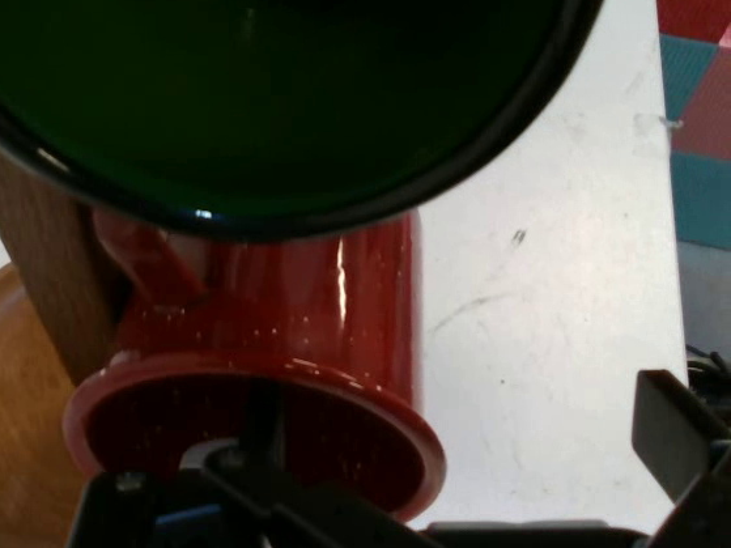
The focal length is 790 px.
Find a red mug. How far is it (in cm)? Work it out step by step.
Position in the image: (317, 315)
Endpoints: (109, 363), (419, 366)
Size in the image = sqrt((419 - 109)^2 + (366 - 363)^2) = 310 px
Actual size: about 7.7 cm
Depth = focal length * actual size / size in the image = 790 * 7.7 / 310 = 19.6 cm
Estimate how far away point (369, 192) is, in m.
0.120
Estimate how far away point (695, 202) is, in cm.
100.2
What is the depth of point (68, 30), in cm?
12.3
